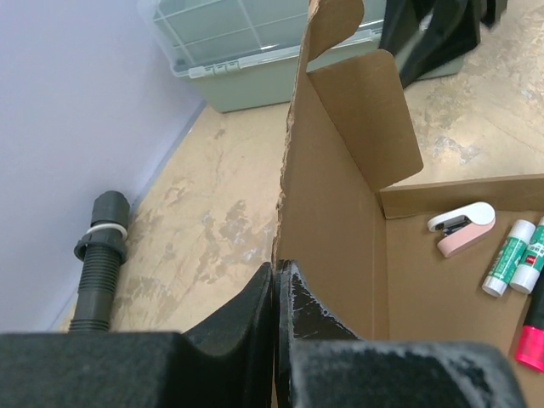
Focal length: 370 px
Which side edge, right or left, could the cardboard near (404, 293) reach with the shorter sideways trip?

right

If the robot turned its wrist camera as little as possible so that the cardboard near (404, 293) just slipped out of view, would it turn left or right?

left

